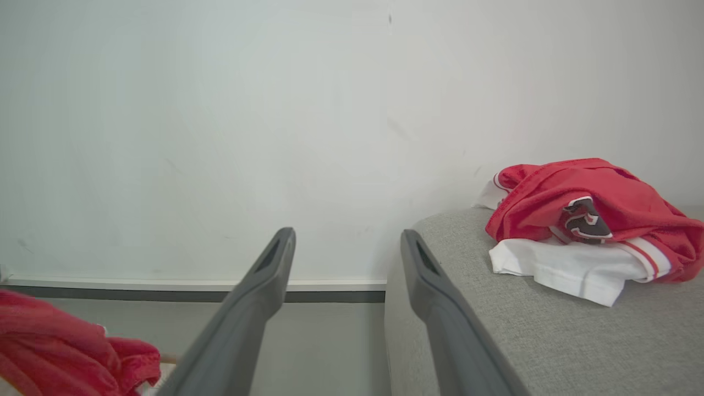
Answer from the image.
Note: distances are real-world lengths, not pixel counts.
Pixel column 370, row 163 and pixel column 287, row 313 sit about 16.4in from each other.
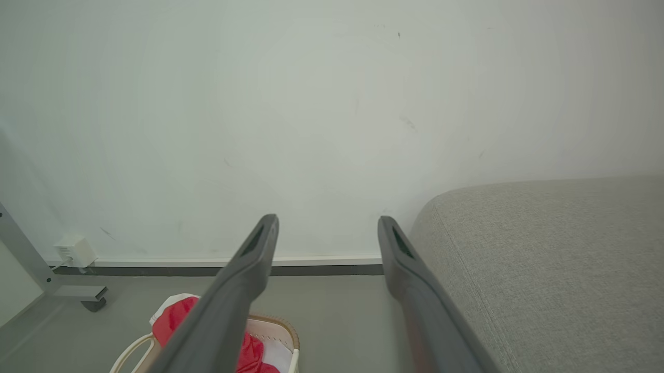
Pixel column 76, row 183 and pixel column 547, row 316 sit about 41.4in from each other.
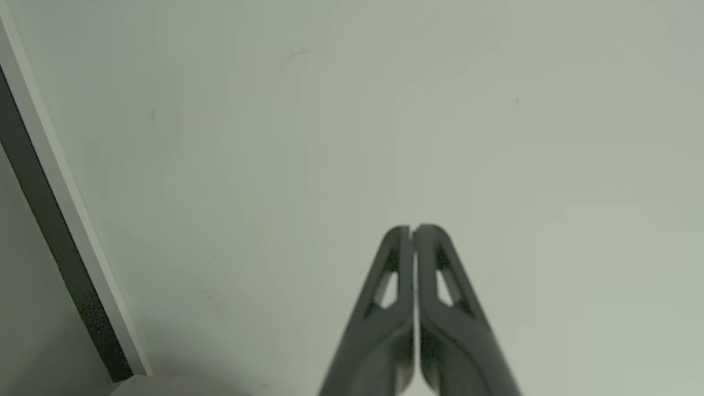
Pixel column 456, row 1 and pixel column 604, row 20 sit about 6.1in from each other.
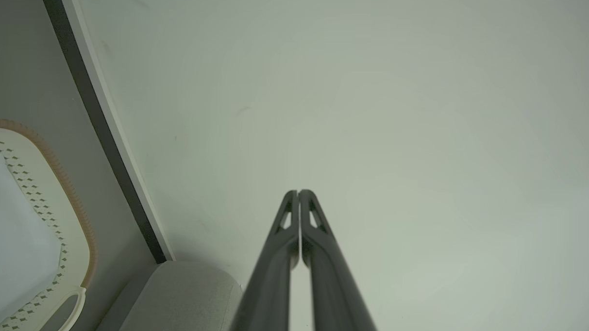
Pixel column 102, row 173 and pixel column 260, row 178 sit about 15.9in from each other.
